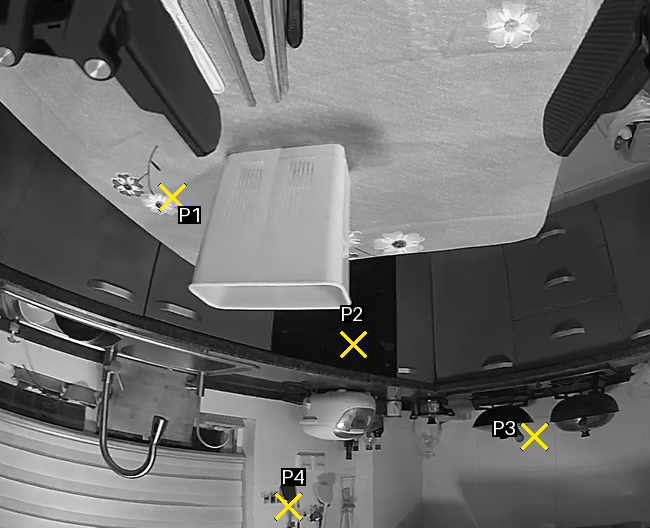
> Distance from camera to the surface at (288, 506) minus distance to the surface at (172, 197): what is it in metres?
1.11 m
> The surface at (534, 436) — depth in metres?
1.70 m
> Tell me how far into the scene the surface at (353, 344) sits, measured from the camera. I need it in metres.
1.41 m
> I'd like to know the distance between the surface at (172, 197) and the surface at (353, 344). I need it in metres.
1.04 m
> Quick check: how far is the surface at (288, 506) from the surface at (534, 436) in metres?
1.31 m
